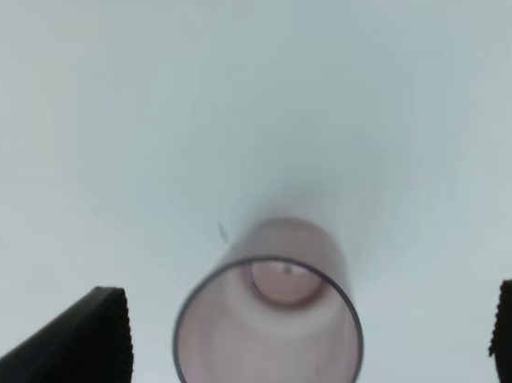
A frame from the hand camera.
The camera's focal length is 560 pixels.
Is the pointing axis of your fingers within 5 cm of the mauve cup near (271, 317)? no
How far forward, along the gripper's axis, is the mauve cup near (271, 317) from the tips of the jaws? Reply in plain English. Counting only the direction the gripper points, the mauve cup near (271, 317) is ahead of the jaw tips by 135 mm.
